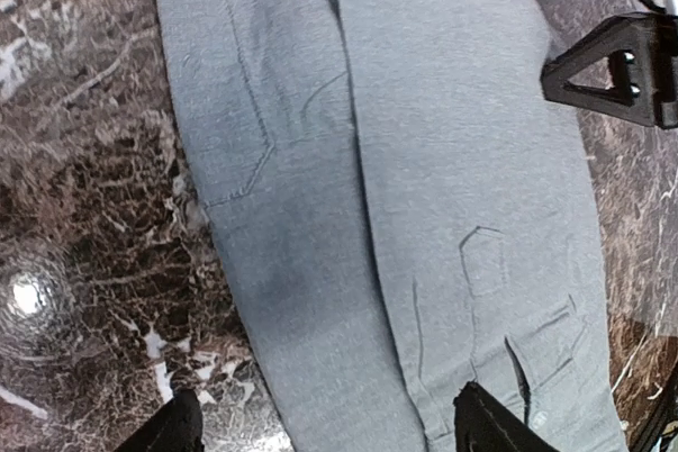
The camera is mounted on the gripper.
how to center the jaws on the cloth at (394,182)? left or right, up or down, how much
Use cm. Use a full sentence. The in-plane displacement between the gripper axis and the cloth at (394,182) amounts to 3.0 centimeters right and 2.6 centimeters up.
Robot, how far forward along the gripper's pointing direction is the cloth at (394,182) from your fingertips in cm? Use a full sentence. For the fingertips to be even with the cloth at (394,182), the arm must advance 9.7 centimeters.
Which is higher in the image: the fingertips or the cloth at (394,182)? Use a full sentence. The cloth at (394,182) is higher in the image.
